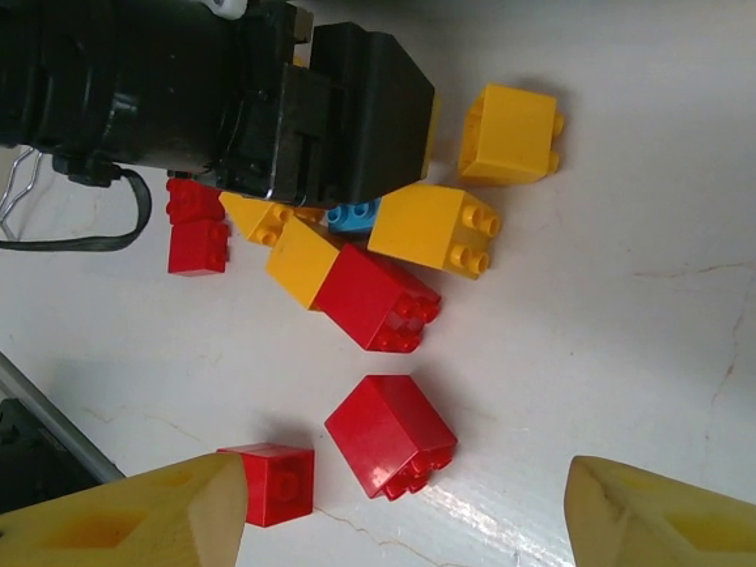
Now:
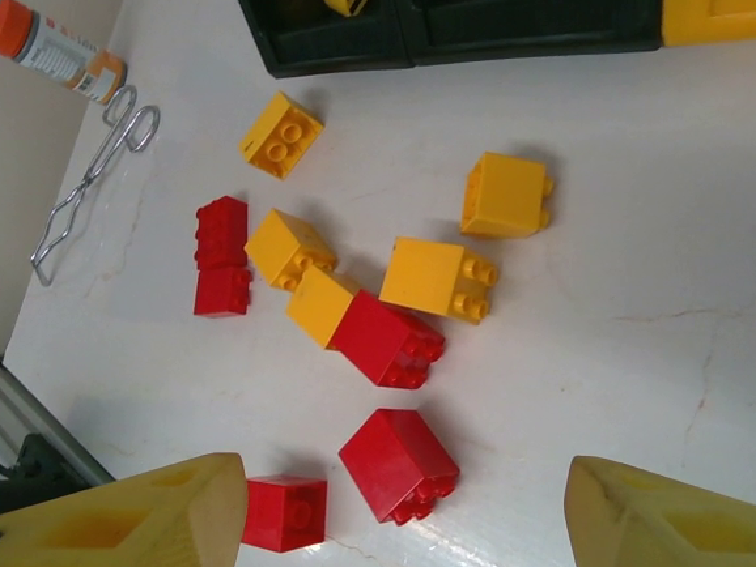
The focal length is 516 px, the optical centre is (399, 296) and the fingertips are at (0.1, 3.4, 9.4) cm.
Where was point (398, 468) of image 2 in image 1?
[390, 440]
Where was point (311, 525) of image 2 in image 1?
[298, 497]
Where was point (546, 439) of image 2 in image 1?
[551, 408]
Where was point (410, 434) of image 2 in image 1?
[402, 403]
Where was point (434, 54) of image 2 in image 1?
out of view
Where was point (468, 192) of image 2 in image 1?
[468, 132]
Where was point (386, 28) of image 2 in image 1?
out of view
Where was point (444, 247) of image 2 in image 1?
[441, 192]
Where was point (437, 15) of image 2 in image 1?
out of view
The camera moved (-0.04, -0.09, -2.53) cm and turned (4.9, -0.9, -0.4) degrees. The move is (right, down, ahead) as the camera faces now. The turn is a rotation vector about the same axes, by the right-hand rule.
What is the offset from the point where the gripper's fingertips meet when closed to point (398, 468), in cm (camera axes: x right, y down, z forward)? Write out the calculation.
In image 1: (390, 440)
Lens distortion: small
Without the rotation = (390, 440) rotated by (-4.9, 0.9, 0.4) degrees = (397, 489)
Parallax in y = 489 - 468 = 21 px
Pixels from centre = 489 - 296 = 193 px
Depth = (focal length · move down - pixels from centre · move ahead) / parallax = (516 · (-0.09) - 193 · (-2.53)) / 21 = (-46.44 - (-488.29)) / 21 = 441.85 / 21 = 21.0 cm
Right of the camera = (x - centre x) · depth / focal length = (398 - 399) · 21.0 / 516 = 0.0 cm
Down from the camera = (y - centre y) · depth / focal length = (468 - 296) · 21.0 / 516 = 7.0 cm
From the fingertips = (right, down, depth) - fingertips = (0.0, 7.0, 21.0) - (0.1, 3.4, 9.4) = (-0.1, 3.6, 11.6) cm
Between the fingers? no
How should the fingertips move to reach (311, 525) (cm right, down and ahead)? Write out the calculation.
In image 1: (298, 497)
Lens distortion: small
Without the rotation = (298, 497) rotated by (-4.9, 0.9, 0.4) degrees = (301, 548)
Parallax in y = 548 - 525 = 23 px
Pixels from centre = 548 - 296 = 252 px
Depth = (focal length · move down - pixels from centre · move ahead) / parallax = (516 · (-0.09) - 252 · (-2.53)) / 23 = (-46.44 - (-637.56)) / 23 = 591.12 / 23 = 25.7 cm
Right of the camera = (x - centre x) · depth / focal length = (311 - 399) · 25.7 / 516 = -4.4 cm
Down from the camera = (y - centre y) · depth / focal length = (525 - 296) · 25.7 / 516 = 11.4 cm
From the fingertips = (right, down, depth) - fingertips = (-4.4, 11.4, 25.7) - (0.1, 3.4, 9.4) = (-4.5, 8.0, 16.3) cm
Between the fingers? no
